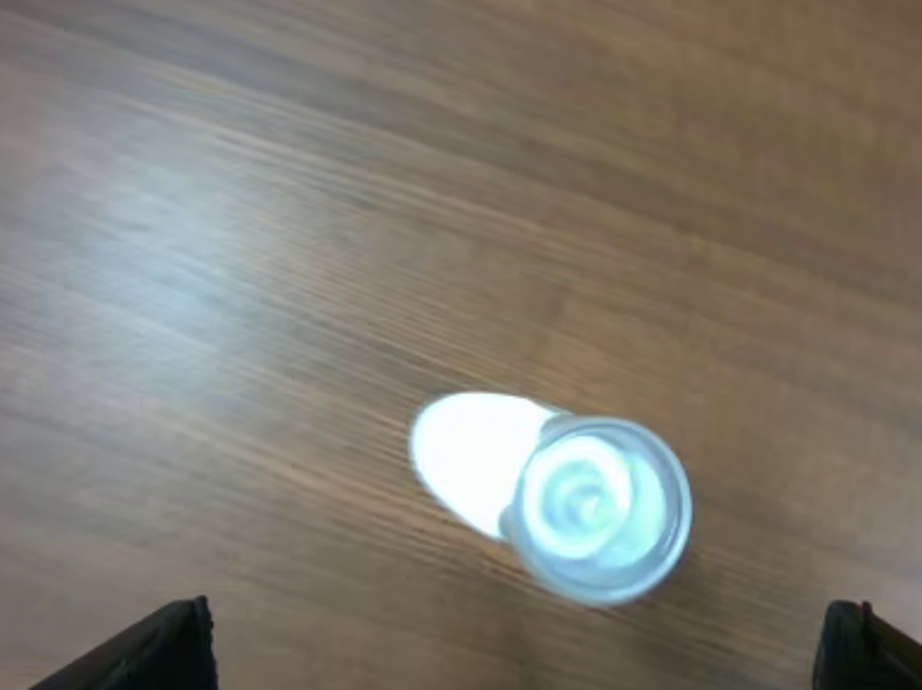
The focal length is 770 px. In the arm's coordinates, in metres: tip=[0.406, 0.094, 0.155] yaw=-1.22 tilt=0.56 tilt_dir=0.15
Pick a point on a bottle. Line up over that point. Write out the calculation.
Bottle: pixel (562, 482)
Going straight down, the gripper lands at: (455, 510)
Offset right in the picture ≈ 0.014 m
Offset up in the picture ≈ 0.017 m
Picture right, in the arm's axes = (cos(yaw), sin(yaw)) = (cos(-1.22), sin(-1.22)) = (0.344, -0.939)
Picture up, in the arm's axes = (-sin(yaw), cos(yaw)) = (0.939, 0.344)
Move = offset right × picture right + offset up × picture up = 0.014 × (0.344, -0.939) + 0.017 × (0.939, 0.344) = (0.021, -0.007) m
New position = tip + move = (0.406, 0.094) + (0.021, -0.007) = (0.427, 0.087) m
Distance to move = √(0.021² + (-0.007)²) = 0.022 m
Lined up to begin with (within 0.02 m)? 0.022 ≥ 0.02, so no
